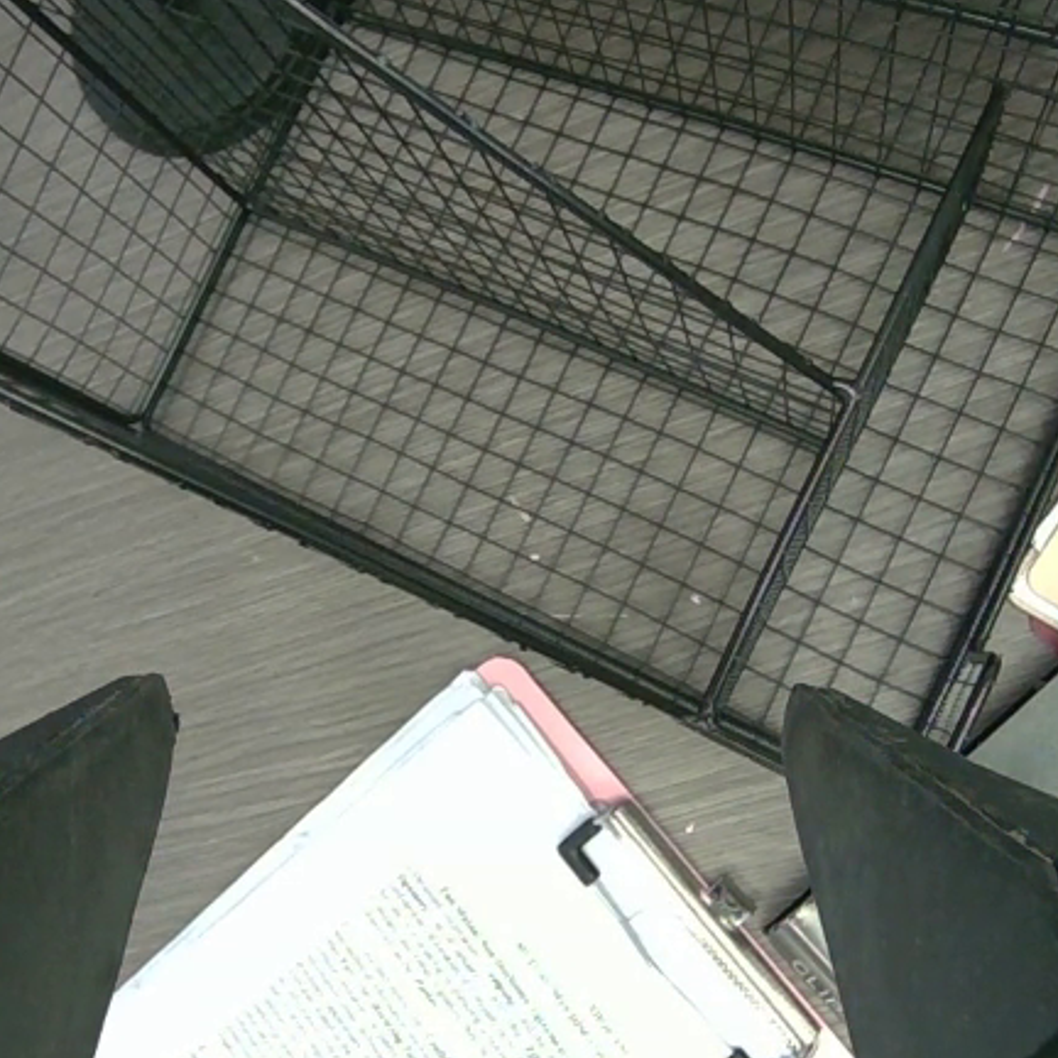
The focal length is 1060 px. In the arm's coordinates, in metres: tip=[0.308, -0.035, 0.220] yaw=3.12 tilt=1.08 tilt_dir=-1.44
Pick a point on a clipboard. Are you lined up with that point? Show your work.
Clipboard: pixel (483, 1012)
Where the gripper would land if it went straight down: (651, 744)
Offset right in the picture ≈ -0.056 m
Offset up in the picture ≈ -0.085 m
Picture right, in the arm's axes = (cos(yaw), sin(yaw)) = (cos(3.12), sin(3.12)) = (-1.000, 0.022)
Picture up, in the arm's axes = (-sin(yaw), cos(yaw)) = (-0.022, -1.000)
Move = offset right × picture right + offset up × picture up = -0.056 × (-1.000, 0.022) + (-0.085) × (-0.022, -1.000) = (0.058, 0.084) m
New position = tip + move = (0.308, -0.035) + (0.058, 0.084) = (0.366, 0.049) m
Distance to move = √(0.058² + 0.084²) = 0.102 m
Lined up (within 0.02 m)? 0.102 ≥ 0.02, so no
